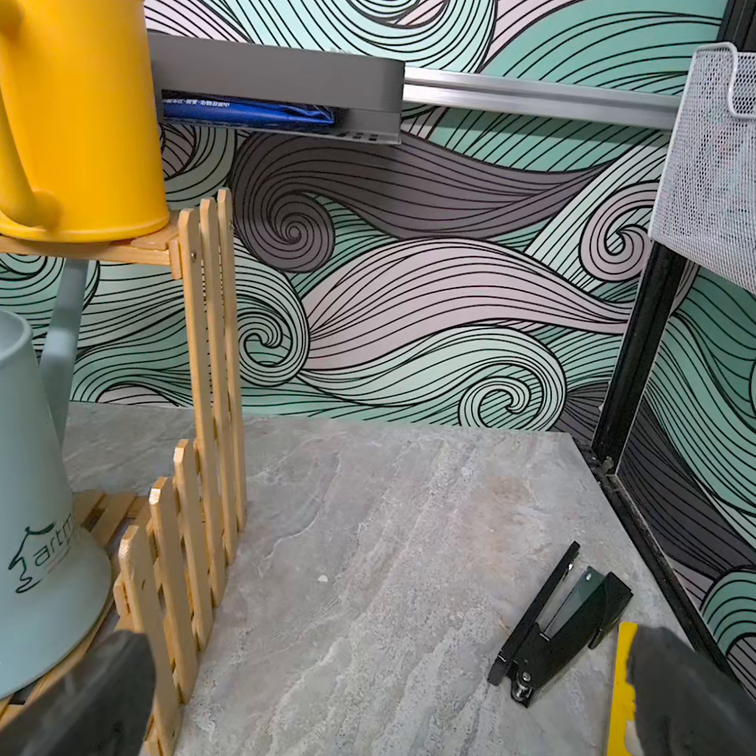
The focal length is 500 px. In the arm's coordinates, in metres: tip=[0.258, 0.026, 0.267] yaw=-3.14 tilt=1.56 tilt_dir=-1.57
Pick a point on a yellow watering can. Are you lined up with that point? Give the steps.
Yellow watering can: at (44, 22)
Where the gripper would land if it went straight down: below the image
Gap right in the image ≈ -0.168 m
Gap up in the image ≈ 0.208 m
Image right, in the arm's axes = (cos(yaw), sin(yaw)) = (cos(-3.14), sin(-3.14)) = (-1.000, -0.002)
Image up, in the arm's axes = (-sin(yaw), cos(yaw)) = (0.002, -1.000)
Move = gap right * image right + gap up * image up = -0.168 * (-1.000, -0.002) + 0.208 * (0.002, -1.000) = (0.168, -0.208) m
Target = tip + move = (0.258, 0.026) + (0.168, -0.208) = (0.426, -0.182) m
Distance to move = sqrt(0.168^2 + (-0.208)^2) = 0.267 m
Lined up (within 0.02 m)? 0.267 >= 0.02, so no
